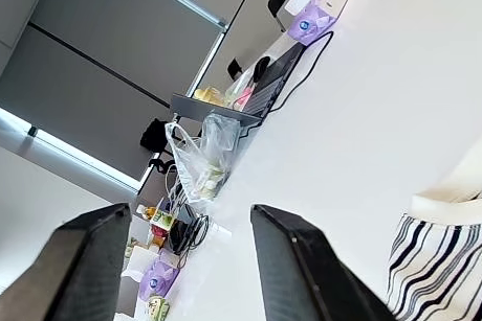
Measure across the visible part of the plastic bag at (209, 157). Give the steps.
Actual size ≈ 16.9 cm
Opposite edges: (177, 168), (235, 150)
Size in pixels = √((235 - 177)² + (168 - 150)²) = 61 px
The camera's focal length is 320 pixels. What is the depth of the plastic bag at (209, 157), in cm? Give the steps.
Depth = focal length · actual size / size in pixels = 320 · 16.9 / 61 = 88.7 cm
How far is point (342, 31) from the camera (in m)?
0.604
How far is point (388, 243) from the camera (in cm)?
25.4
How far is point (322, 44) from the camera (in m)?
0.676
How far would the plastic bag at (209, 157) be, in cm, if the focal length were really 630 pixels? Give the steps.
Depth = focal length · actual size / size in pixels = 630 · 16.9 / 61 = 174.5 cm
